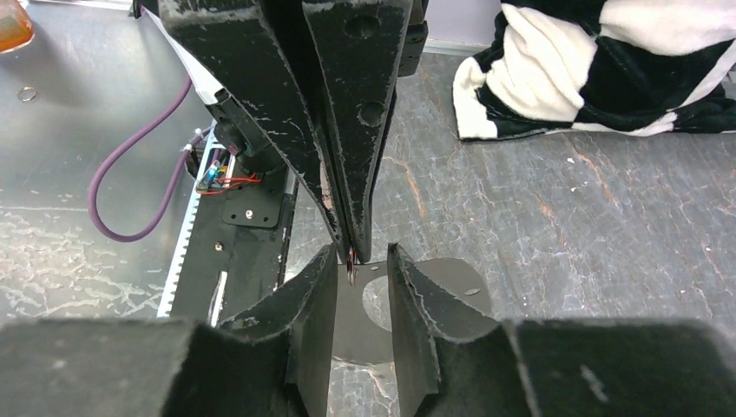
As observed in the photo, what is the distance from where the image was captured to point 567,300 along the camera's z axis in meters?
0.452

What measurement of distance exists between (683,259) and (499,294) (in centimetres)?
25.7

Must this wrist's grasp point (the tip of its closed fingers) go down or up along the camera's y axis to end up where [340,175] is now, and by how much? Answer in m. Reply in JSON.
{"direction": "up", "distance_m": 0.028}

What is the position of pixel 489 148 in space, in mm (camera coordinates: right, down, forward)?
(175, -87, 534)

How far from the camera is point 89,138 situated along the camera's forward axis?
0.499 metres

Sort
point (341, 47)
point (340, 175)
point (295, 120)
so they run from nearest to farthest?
point (341, 47) → point (295, 120) → point (340, 175)

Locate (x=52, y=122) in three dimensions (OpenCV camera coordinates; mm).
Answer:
(-426, -119, 505)

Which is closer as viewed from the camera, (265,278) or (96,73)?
(265,278)

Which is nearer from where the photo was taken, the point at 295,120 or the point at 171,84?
the point at 295,120

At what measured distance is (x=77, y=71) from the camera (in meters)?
0.541

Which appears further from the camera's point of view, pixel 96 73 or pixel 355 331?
pixel 96 73

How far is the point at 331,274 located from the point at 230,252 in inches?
14.11

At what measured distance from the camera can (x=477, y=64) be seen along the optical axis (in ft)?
1.831

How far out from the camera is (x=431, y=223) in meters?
0.482

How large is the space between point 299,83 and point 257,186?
0.399m

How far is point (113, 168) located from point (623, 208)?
0.683 metres

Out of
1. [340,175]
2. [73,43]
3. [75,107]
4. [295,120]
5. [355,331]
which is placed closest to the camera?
[295,120]

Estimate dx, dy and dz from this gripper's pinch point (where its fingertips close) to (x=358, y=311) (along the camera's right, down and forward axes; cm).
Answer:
(-0.8, 10.0, 28.3)

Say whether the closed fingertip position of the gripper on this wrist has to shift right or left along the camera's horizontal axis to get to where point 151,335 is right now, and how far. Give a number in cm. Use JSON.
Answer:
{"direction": "left", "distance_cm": 1.7}

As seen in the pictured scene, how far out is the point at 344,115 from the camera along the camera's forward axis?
4.26 inches

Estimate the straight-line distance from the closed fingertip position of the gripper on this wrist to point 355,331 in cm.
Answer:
29.9

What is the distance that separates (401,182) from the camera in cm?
50.4

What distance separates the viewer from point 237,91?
9.6 centimetres

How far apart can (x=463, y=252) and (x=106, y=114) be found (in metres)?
0.518

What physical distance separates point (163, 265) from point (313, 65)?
1.369ft

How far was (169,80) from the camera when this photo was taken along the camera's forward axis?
21.53 inches

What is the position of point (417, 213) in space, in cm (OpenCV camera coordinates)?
(6.6, 0.4, 48.7)
